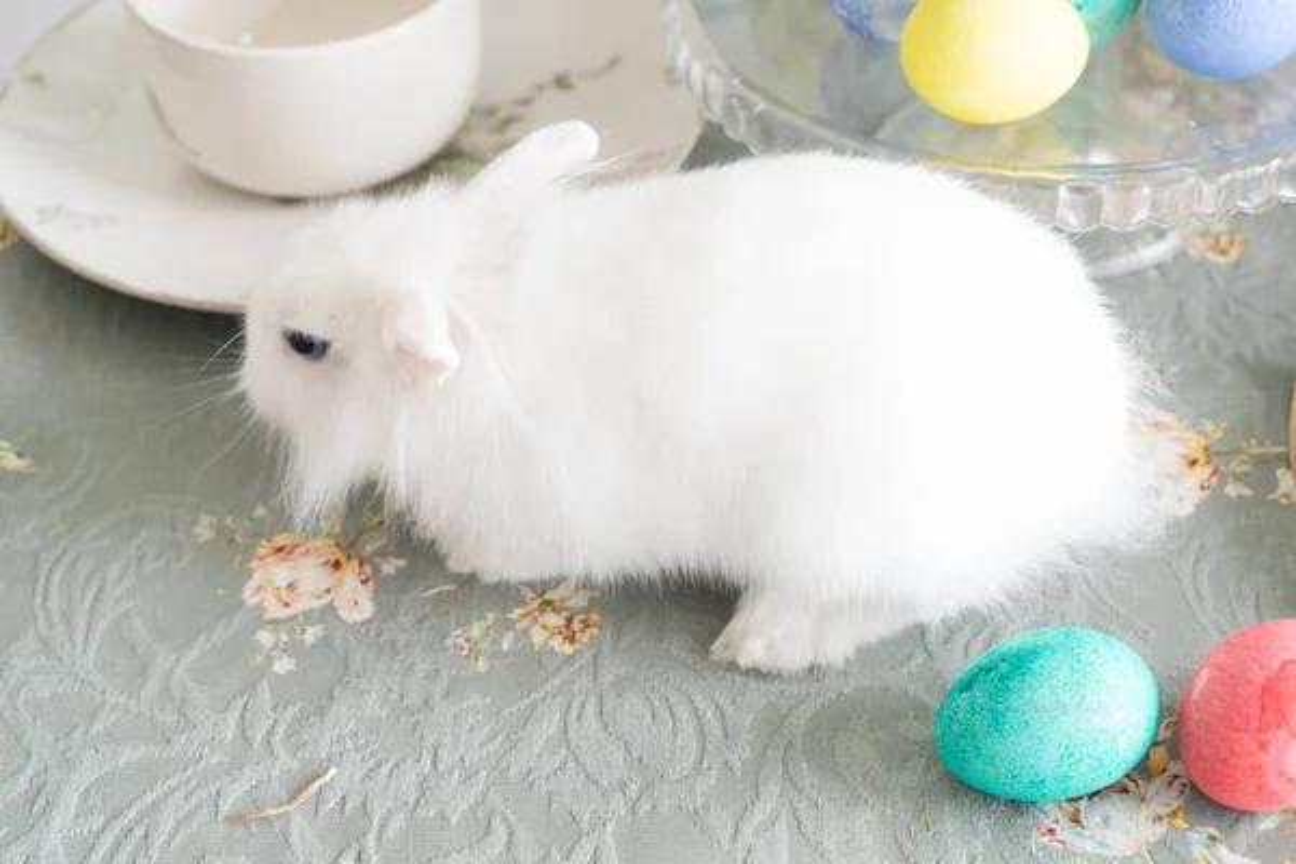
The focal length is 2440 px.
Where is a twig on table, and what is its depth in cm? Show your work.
Position in the image: (290, 804)
Opposite edges: (232, 821), (335, 776)
Size in pixels = √((335 - 232)² + (821 - 776)²) = 112 px
True size ≈ 2.8 cm
Distance from the camera = focal length · true size / size in pixels = 2440 · 2.8 / 112 = 61.0 cm
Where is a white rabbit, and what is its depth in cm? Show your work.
Position in the image: (709, 383)
Opposite edges: (249, 331), (1137, 441)
Size in pixels = √((1137 - 249)² + (441 - 331)²) = 895 px
True size ≈ 22.6 cm
Distance from the camera = focal length · true size / size in pixels = 2440 · 22.6 / 895 = 61.6 cm
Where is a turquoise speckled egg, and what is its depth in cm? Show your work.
Position in the image: (1048, 716)
Opposite edges: (936, 744), (1158, 690)
Size in pixels = √((1158 - 936)² + (744 - 690)²) = 228 px
True size ≈ 5.5 cm
Distance from the camera = focal length · true size / size in pixels = 2440 · 5.5 / 228 = 58.9 cm
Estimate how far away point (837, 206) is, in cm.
61.6
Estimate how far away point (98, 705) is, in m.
0.637
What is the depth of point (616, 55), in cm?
80.7
